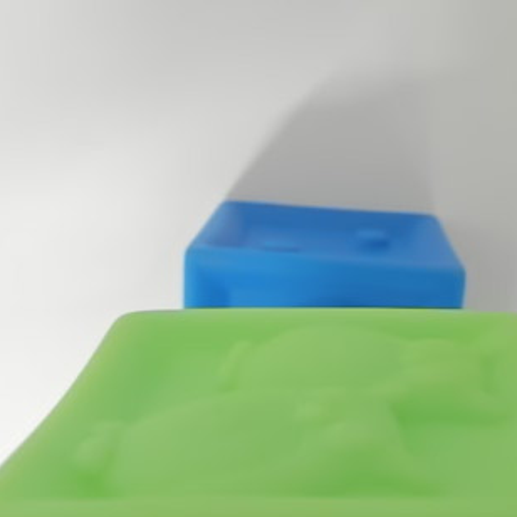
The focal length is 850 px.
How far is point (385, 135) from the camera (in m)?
0.20
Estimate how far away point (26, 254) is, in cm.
21.1
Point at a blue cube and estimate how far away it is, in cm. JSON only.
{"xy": [261, 254], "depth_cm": 16.0}
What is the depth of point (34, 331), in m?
0.22
